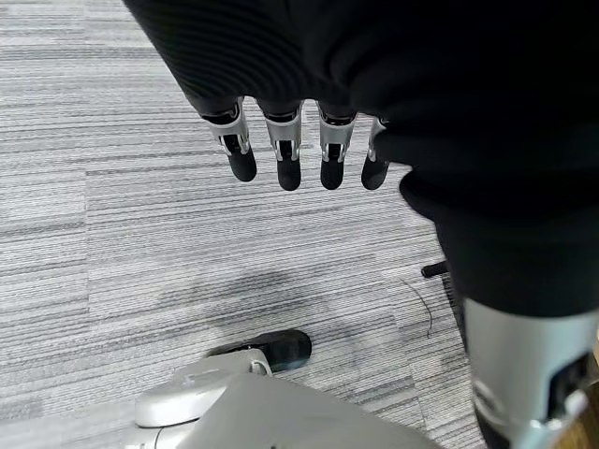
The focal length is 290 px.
What distance separates the spot at x=107, y=282 from the camera? A rough figure will do. I'd say 0.50 meters.
Can you tell how far the spot at x=193, y=87 is from the camera? A rough figure will do. 0.09 meters or so.
What is the direct line distance between the spot at x=97, y=19 and the spot at x=229, y=269? A rough figure will do. About 0.62 meters, straight-line.
Depth to the spot at x=97, y=19, please. A rough figure will do. Around 0.63 meters.
Tell me the distance from the camera to the spot at x=383, y=312. A rough figure will do. It's 0.58 meters away.
